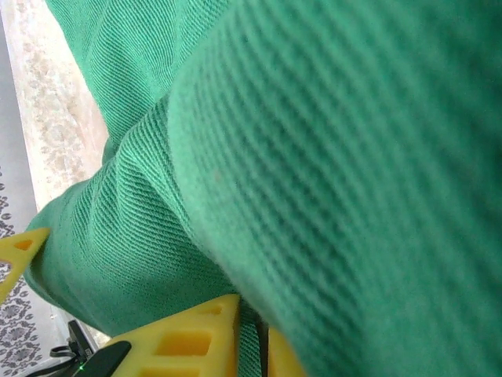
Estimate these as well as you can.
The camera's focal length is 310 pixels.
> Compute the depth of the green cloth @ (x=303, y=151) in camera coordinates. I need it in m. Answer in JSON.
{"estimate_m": 0.051}
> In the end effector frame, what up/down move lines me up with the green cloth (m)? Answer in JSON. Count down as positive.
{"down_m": -0.056}
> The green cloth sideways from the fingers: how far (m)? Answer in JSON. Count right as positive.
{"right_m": 0.008}
